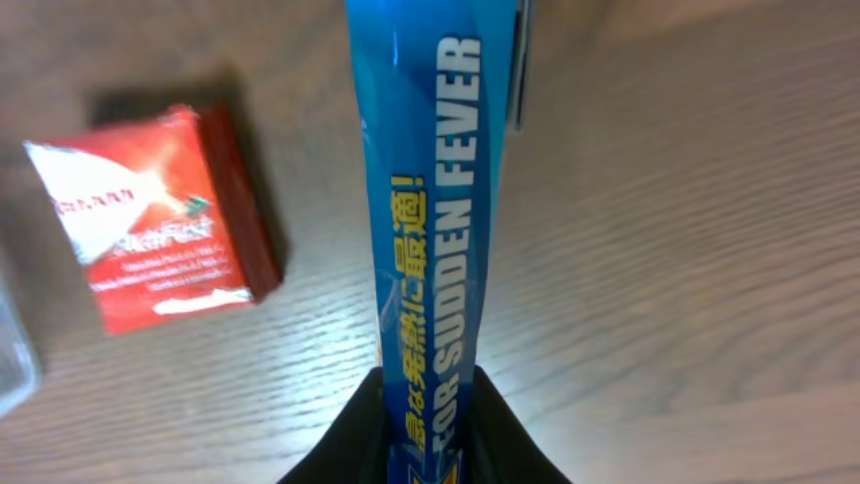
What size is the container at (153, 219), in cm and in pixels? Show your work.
Real span ≈ 7.9 cm
Opposite edges: (131, 123), (180, 315)
Apparent span = sqrt((180 - 131)^2 + (315 - 123)^2) = 198 px
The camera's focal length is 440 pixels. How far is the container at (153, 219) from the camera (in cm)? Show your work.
Distance = focal length * real span / apparent span = 440 * 7.9 / 198 = 17.6 cm
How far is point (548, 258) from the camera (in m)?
0.202
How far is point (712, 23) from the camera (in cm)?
17.4
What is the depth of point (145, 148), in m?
0.166
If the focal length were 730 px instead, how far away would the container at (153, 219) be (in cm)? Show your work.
Distance = focal length * real span / apparent span = 730 * 7.9 / 198 = 29.1 cm
